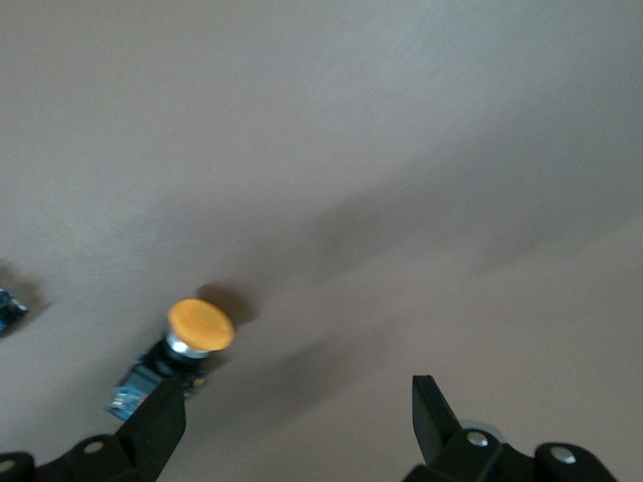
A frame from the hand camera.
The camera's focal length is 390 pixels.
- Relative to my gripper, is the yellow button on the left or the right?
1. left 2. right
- 1. left
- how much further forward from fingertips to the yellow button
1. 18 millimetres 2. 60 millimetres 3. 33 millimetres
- 2. 60 millimetres
